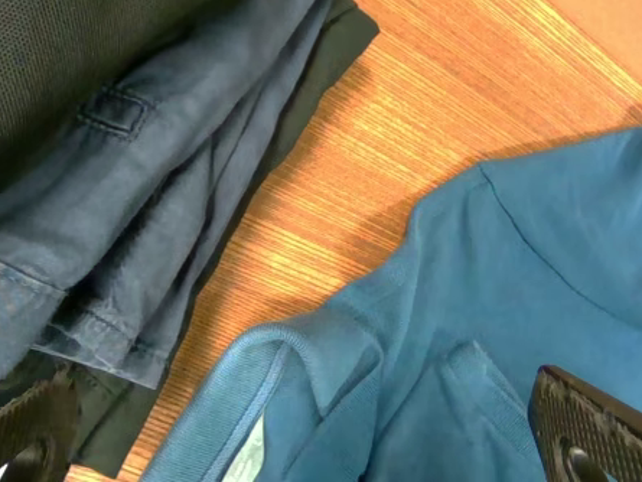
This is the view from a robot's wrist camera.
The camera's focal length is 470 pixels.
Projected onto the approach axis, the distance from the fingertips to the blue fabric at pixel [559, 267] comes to 0.197 m.
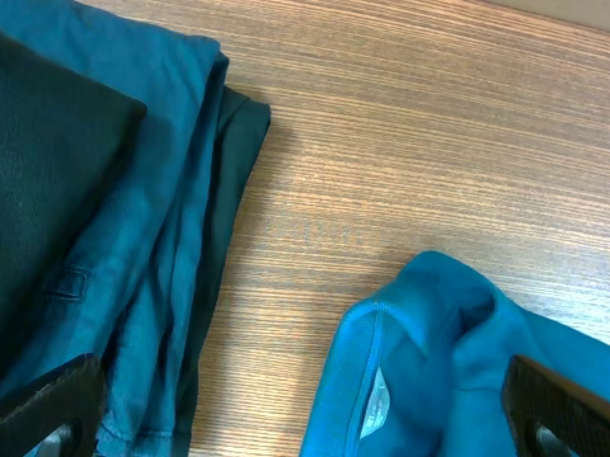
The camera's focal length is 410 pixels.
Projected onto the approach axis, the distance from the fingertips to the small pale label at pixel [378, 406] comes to 0.108 m.
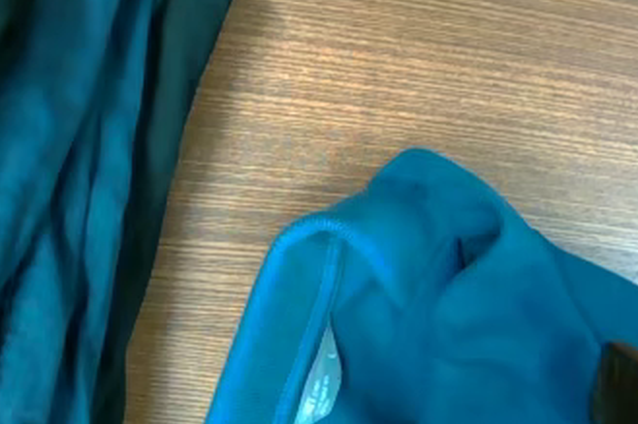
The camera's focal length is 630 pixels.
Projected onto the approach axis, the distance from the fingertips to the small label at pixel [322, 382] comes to 0.127 m.
